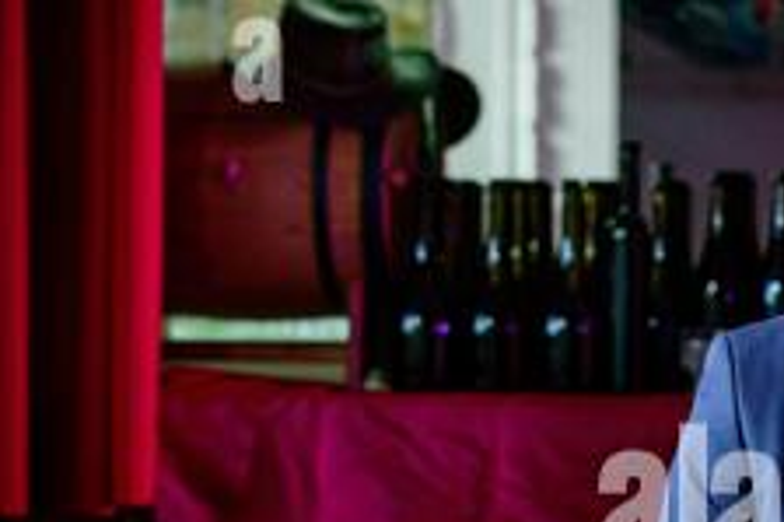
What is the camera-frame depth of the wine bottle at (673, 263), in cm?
440.6
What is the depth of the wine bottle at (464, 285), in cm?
432.0
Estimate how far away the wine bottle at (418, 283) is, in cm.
430.1
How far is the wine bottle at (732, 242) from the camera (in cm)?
443.0
